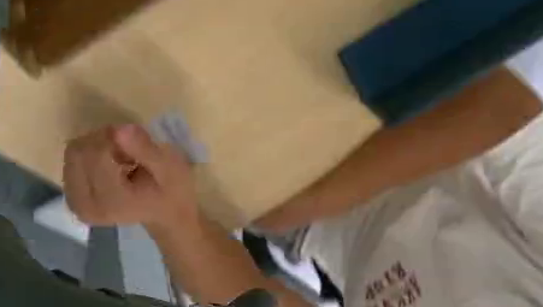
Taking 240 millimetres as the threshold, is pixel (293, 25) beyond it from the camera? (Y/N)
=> Y.
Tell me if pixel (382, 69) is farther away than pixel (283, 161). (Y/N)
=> N.
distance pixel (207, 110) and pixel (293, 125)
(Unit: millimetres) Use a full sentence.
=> The real-world distance between pixel (207, 110) and pixel (293, 125) is approximately 104 millimetres.
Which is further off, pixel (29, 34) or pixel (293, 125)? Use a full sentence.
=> Of pixel (29, 34) and pixel (293, 125), the more distant from the viewpoint is pixel (293, 125).
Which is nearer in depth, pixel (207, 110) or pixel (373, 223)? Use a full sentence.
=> In the depth comparison of pixel (207, 110) and pixel (373, 223), the closer one is pixel (207, 110).
